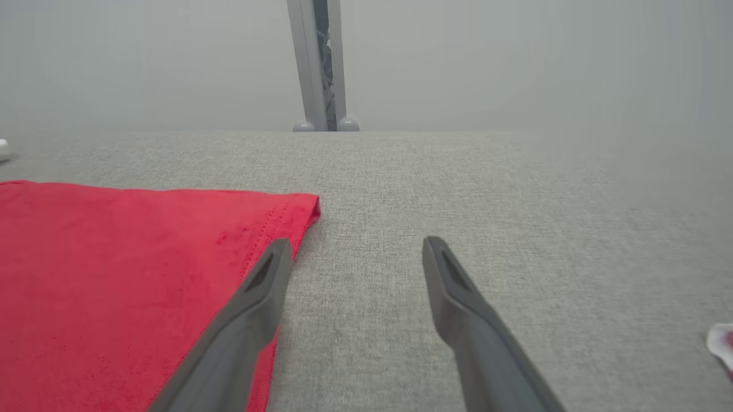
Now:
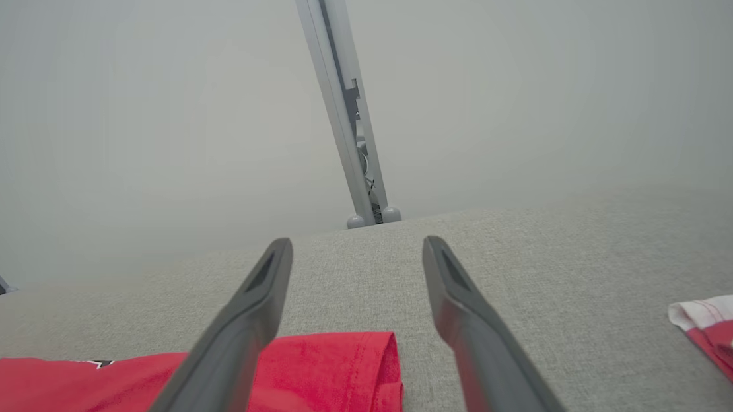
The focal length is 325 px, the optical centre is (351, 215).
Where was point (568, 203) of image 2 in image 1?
[572, 144]
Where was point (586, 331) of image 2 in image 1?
[586, 344]
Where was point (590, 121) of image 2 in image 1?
[601, 55]
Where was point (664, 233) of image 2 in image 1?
[694, 208]
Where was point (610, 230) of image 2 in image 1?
[624, 191]
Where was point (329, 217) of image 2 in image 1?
[271, 117]
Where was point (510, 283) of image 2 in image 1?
[481, 245]
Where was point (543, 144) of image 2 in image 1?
[540, 74]
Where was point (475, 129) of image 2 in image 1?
[467, 35]
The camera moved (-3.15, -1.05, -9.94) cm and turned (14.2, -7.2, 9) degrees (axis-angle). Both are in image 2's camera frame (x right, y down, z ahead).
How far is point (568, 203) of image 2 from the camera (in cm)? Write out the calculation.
Match in image 1: (572, 144)
Lens distortion: small
Corrected for the turn = (572, 144) rotated by (-14.2, 7.2, -9) degrees = (619, 184)
Disparity in x = 619 - 568 = 51 px
Pixels from centre = 619 - 351 = 268 px
Depth = (focal length × move right - pixels from centre × move ahead) / disparity = (325 × (-3.15) - 268 × (-9.94)) / 51 = (-1023.75 - (-2663.92)) / 51 = 1640.17 / 51 = 32.2 cm
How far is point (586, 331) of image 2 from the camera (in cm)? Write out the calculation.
Match in image 1: (586, 344)
Lens distortion: small
Corrected for the turn = (586, 344) rotated by (-14.2, 7.2, -9) degrees = (726, 418)
Disparity in x = 726 - 586 = 140 px
Pixels from centre = 726 - 351 = 375 px
Depth = (focal length × move right - pixels from centre × move ahead) / disparity = (325 × (-3.15) - 375 × (-9.94)) / 140 = (-1023.75 - (-3727.5)) / 140 = 2703.75 / 140 = 19.3 cm
